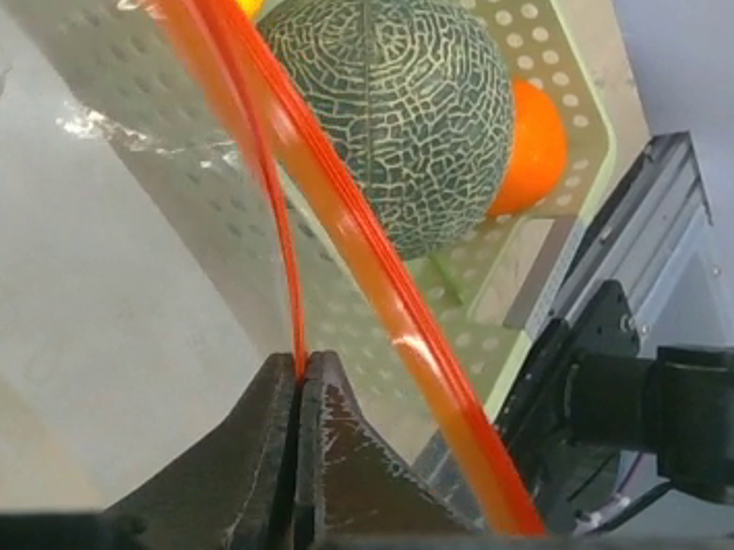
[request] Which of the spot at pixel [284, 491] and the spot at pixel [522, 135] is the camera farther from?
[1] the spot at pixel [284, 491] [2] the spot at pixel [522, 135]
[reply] 2
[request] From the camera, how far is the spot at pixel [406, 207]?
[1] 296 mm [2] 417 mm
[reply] 1
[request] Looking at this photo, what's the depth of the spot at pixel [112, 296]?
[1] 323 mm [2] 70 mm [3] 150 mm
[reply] 1
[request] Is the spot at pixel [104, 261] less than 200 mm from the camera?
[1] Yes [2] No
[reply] 2
